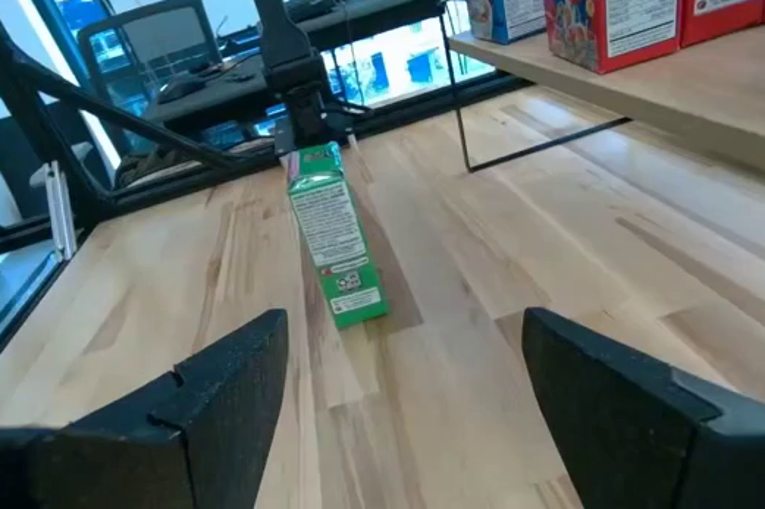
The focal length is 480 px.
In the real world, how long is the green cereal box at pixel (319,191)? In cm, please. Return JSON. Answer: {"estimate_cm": 13.5}
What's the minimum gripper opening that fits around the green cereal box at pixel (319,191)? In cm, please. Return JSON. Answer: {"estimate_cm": 3.8}
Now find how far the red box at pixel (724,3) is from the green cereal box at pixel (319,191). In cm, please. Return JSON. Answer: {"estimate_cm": 24.2}
